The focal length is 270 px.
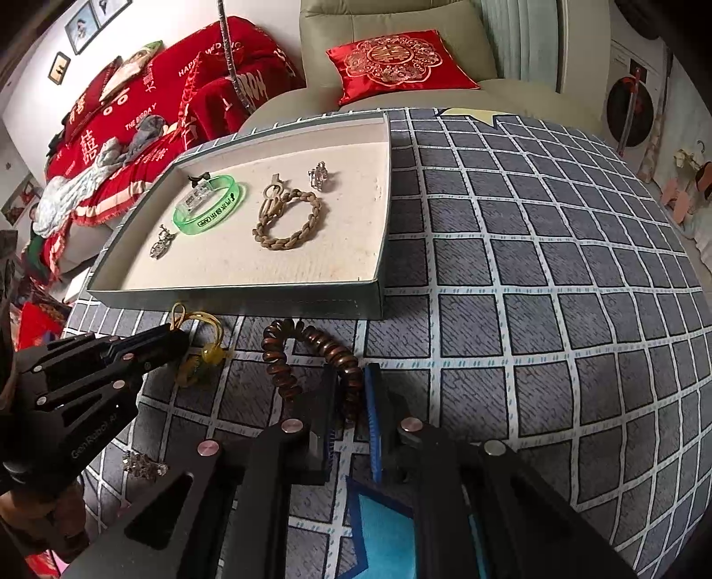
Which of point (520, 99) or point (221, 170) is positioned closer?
point (221, 170)

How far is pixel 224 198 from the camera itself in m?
0.21

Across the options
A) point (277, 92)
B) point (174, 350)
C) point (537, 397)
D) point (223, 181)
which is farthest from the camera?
point (277, 92)

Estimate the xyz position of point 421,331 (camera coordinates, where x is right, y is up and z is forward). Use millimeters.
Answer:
(38, -14, 139)

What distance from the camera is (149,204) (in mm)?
257

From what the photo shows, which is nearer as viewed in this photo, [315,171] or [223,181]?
[315,171]

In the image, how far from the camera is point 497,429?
10.5cm

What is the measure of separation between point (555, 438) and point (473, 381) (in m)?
0.06

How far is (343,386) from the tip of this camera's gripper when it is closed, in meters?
0.01

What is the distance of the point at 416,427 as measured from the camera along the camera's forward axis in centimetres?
7.3

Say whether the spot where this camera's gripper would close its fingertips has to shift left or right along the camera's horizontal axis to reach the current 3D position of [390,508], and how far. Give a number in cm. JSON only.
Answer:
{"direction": "right", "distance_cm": 1.7}

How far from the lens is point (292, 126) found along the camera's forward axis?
242 millimetres

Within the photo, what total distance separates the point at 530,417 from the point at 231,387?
0.525ft

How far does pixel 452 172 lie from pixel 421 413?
0.20 meters

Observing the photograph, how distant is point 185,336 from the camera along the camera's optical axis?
157mm

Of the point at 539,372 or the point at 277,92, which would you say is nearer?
the point at 539,372

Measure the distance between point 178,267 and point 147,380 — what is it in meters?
0.10

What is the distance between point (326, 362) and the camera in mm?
140

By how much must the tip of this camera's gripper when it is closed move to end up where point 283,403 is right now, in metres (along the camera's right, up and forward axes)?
(-0.035, -0.014, 0.003)

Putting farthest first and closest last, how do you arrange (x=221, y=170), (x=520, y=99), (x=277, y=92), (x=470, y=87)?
(x=277, y=92) → (x=470, y=87) → (x=520, y=99) → (x=221, y=170)

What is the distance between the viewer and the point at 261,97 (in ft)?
2.76

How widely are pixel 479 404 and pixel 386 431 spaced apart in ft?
0.22

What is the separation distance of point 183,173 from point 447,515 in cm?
41.9

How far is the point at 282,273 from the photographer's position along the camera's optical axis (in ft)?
0.57

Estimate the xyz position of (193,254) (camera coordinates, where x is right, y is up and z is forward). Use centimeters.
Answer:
(-13.3, 4.2, 20.6)

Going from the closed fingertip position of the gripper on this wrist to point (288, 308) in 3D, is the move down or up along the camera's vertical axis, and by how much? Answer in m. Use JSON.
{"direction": "up", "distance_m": 0.034}

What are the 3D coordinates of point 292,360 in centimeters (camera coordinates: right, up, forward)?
(-3.0, -3.0, 14.4)
